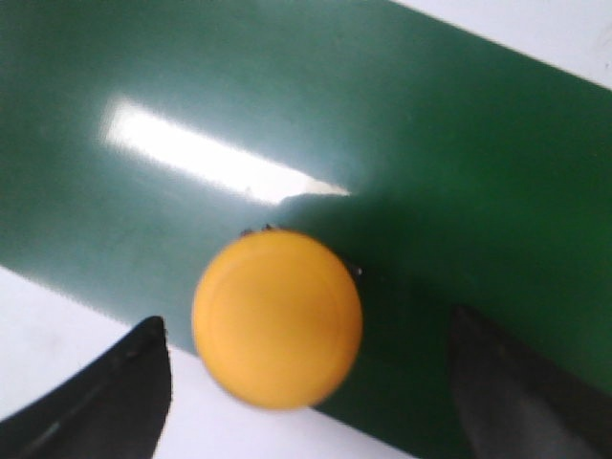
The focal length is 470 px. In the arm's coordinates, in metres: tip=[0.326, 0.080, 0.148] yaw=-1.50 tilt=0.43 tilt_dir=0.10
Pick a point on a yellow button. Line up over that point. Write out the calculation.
Yellow button: at (278, 318)
Going straight down, the gripper lands at: (315, 347)
Gap right in the picture ≈ -0.009 m
Gap up in the picture ≈ 0.008 m
Picture right, in the arm's axes = (cos(yaw), sin(yaw)) = (cos(-1.50), sin(-1.50)) = (0.071, -0.997)
Picture up, in the arm's axes = (-sin(yaw), cos(yaw)) = (0.997, 0.071)
Move = gap right × picture right + gap up × picture up = -0.009 × (0.071, -0.997) + 0.008 × (0.997, 0.071) = (0.007, 0.010) m
Goal = tip + move = (0.326, 0.080) + (0.007, 0.010) = (0.333, 0.090) m
Length of the move = √(0.007² + 0.010²) = 0.012 m
Lined up to begin with (within 0.02 m)? 0.012 < 0.02, so yes
